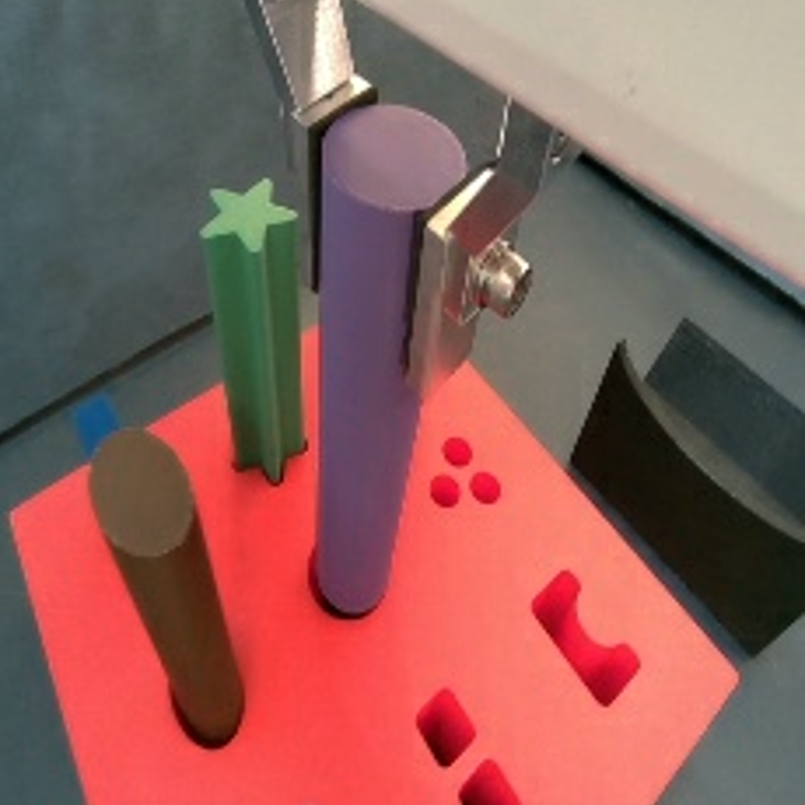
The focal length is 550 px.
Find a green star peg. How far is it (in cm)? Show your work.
Pixel: (253, 320)
Opposite edges: (217, 337), (297, 327)
Apparent size = sqrt((297 - 217)^2 + (337 - 327)^2) = 81 px
Real size: about 3.2 cm
Distance = focal length * real size / apparent size = 550 * 3.2 / 81 = 21.7 cm
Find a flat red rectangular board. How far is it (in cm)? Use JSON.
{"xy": [628, 768], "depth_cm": 20.4}
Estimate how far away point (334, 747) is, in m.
0.206
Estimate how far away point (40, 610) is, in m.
0.228
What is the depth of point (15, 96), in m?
0.327
